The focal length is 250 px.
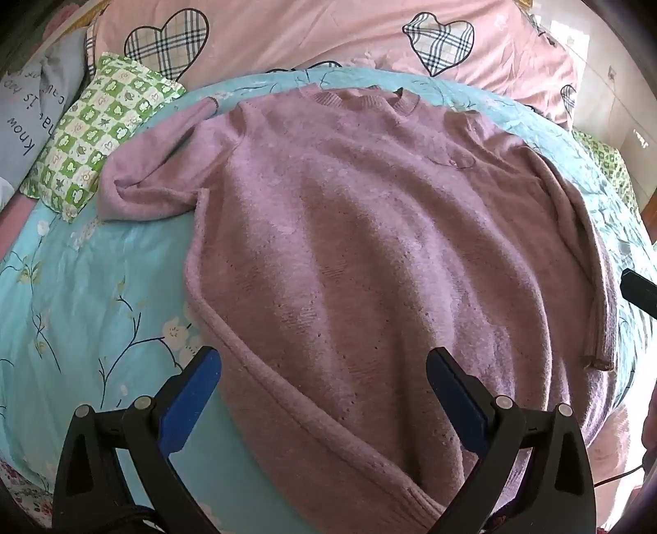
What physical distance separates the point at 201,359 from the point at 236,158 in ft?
0.863

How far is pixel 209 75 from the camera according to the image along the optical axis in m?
0.388

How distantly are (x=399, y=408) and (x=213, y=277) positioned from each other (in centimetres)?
17.7

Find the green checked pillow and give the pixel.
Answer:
[99,136]

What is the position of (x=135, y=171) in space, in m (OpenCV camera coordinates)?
(-0.298, -0.162, 0.291)

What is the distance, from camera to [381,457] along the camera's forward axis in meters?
0.124

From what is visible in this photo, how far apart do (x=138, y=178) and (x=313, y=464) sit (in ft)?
1.348

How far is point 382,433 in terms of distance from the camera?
0.138 meters

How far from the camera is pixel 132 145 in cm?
31.1

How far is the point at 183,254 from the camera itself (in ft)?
0.708

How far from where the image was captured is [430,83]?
0.383 metres

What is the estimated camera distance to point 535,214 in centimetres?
23.8

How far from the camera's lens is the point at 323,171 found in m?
0.266

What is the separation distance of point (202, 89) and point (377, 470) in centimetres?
64.3

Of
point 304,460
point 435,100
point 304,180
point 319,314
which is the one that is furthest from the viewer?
point 435,100

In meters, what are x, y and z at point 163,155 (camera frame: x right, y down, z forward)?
(-0.250, -0.186, 0.303)

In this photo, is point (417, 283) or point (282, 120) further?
point (282, 120)

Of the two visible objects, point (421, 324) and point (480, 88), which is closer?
point (421, 324)
